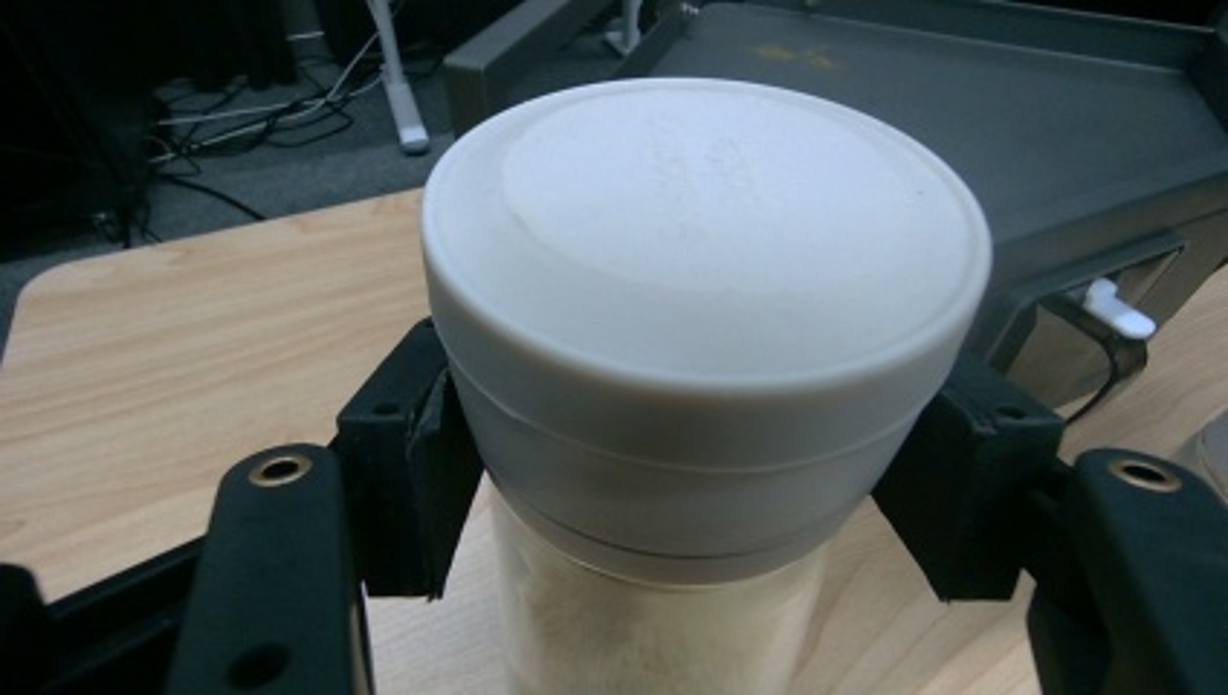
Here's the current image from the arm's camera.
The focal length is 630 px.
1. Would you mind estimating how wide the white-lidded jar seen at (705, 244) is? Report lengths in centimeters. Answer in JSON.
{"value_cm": 5.3}
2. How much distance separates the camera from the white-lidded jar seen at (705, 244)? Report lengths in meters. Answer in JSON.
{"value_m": 0.066}
